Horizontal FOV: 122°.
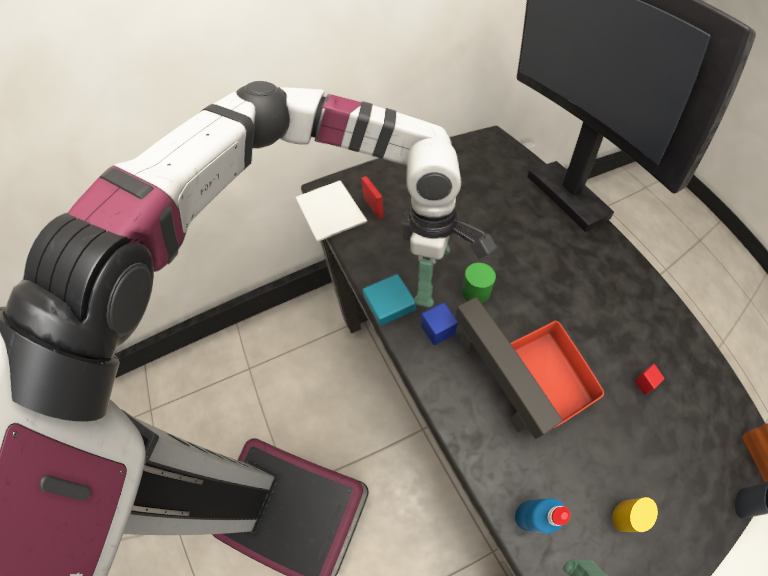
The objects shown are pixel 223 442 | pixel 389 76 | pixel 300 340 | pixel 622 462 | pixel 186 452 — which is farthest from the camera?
pixel 300 340

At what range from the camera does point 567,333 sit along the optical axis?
65.7 cm

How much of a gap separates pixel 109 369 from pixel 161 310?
4.577 feet

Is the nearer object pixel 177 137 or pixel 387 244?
pixel 177 137

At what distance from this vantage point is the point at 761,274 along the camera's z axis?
1.55 metres

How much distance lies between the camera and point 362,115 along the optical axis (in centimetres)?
41.3

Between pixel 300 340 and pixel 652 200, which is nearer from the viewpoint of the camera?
pixel 300 340

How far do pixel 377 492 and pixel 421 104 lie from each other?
143.4cm

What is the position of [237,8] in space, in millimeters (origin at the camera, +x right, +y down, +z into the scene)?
(-388, -740, 693)

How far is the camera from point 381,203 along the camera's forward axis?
82.1cm

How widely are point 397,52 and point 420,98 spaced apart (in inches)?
8.58

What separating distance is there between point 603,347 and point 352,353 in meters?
1.05

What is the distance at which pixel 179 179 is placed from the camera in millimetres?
270

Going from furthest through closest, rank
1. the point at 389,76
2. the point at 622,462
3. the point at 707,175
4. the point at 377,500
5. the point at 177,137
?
the point at 707,175 > the point at 377,500 > the point at 389,76 > the point at 622,462 > the point at 177,137

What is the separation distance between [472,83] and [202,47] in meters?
0.98

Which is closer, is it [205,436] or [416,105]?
[416,105]

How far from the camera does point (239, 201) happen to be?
46.62 inches

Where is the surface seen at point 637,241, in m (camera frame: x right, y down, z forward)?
(1.504, -0.276, 1.753)

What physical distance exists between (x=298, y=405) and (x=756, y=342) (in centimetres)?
256.8

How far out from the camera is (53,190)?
0.76 metres

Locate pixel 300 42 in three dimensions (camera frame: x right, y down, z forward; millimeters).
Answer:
(-242, -711, 854)

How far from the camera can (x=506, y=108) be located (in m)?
1.39

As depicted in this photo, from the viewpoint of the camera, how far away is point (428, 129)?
1.451ft
